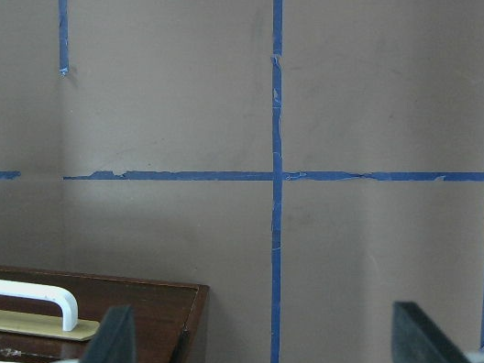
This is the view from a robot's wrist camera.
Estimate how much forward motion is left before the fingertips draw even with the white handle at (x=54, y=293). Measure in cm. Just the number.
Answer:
17.3
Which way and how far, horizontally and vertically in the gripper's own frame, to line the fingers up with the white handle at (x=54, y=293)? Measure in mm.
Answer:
151 to the left and 68 down
